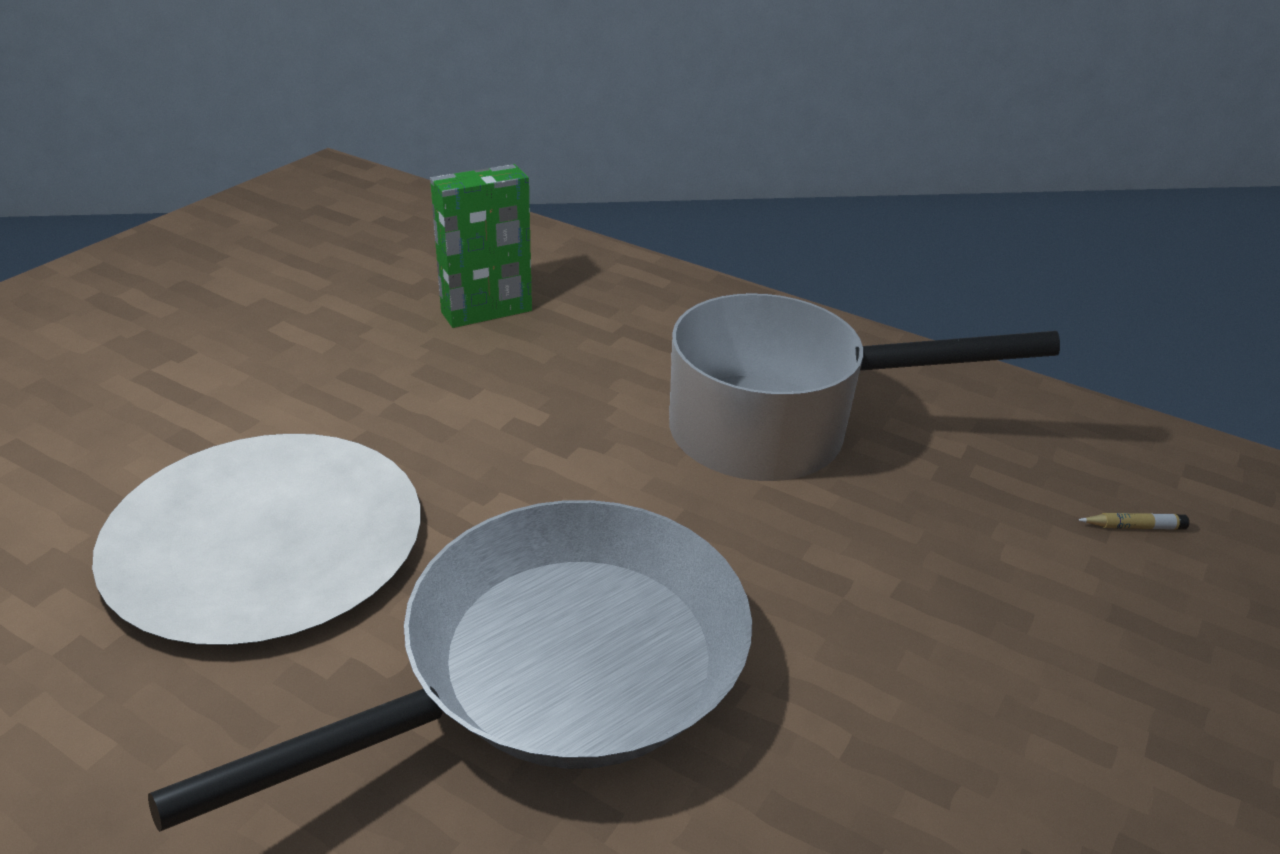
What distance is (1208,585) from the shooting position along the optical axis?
2.774ft

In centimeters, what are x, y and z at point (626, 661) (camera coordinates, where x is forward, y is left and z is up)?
(75.2, 1.0, -16.7)

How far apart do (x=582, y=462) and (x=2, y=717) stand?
0.47m

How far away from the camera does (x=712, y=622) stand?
0.77 meters

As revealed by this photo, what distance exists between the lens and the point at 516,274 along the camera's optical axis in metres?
1.11

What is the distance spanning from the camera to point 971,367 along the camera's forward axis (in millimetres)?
1096

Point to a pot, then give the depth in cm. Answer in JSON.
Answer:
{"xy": [790, 362], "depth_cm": 103.8}

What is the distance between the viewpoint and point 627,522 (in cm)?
82.5

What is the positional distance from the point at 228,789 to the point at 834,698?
0.40 m

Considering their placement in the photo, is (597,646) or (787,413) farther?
(787,413)

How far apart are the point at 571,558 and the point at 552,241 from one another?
56.8 centimetres

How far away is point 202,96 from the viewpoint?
2844mm

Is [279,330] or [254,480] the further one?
[279,330]

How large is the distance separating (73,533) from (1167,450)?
963 millimetres

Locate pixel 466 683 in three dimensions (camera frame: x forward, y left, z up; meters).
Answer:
(0.730, 0.120, -0.178)

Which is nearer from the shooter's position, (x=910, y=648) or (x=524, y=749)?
(x=524, y=749)

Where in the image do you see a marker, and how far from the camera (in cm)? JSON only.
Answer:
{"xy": [1139, 521], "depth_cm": 89.0}

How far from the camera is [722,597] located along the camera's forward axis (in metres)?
0.77

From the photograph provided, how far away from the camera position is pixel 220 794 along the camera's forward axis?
585 millimetres
